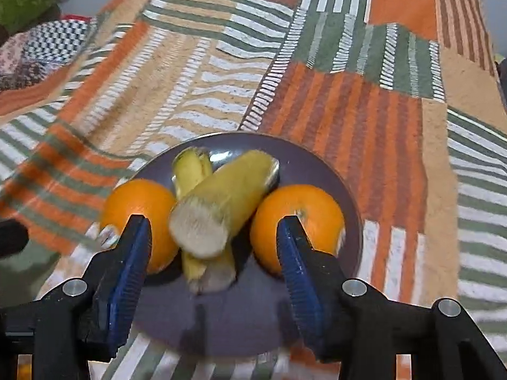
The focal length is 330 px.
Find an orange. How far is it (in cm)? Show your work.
Position in the image: (142, 197)
Edges: (114, 190), (178, 249)
Apparent size = sqrt((178 - 114)^2 + (249 - 190)^2) = 87 px
Real size: about 5.8 cm
Distance = focal length * real size / apparent size = 330 * 5.8 / 87 = 22.0 cm
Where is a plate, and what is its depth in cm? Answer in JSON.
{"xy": [246, 320], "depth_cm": 19.6}
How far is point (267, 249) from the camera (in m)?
0.201
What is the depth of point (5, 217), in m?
0.270
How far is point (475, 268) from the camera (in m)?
0.188
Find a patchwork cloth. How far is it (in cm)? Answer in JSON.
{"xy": [365, 64], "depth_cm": 35.1}
